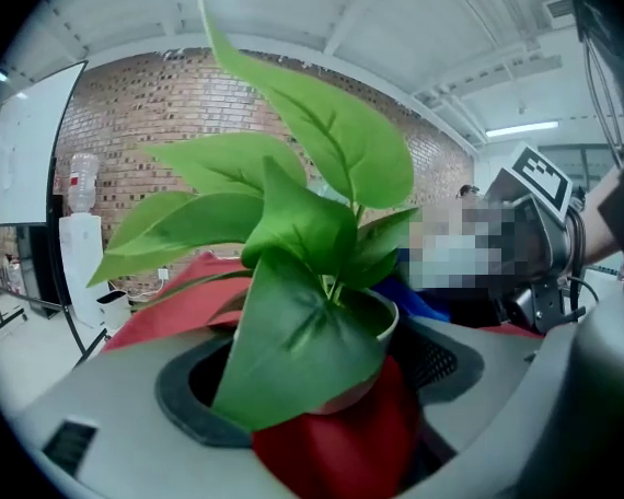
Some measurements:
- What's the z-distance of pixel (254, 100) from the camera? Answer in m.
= 1.20
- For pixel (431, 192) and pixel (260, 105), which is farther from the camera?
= pixel (431, 192)
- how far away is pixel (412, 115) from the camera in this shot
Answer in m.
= 1.79
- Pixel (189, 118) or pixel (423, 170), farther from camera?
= pixel (423, 170)
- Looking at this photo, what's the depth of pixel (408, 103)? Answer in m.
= 1.71
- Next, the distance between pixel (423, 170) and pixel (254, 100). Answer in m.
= 2.42
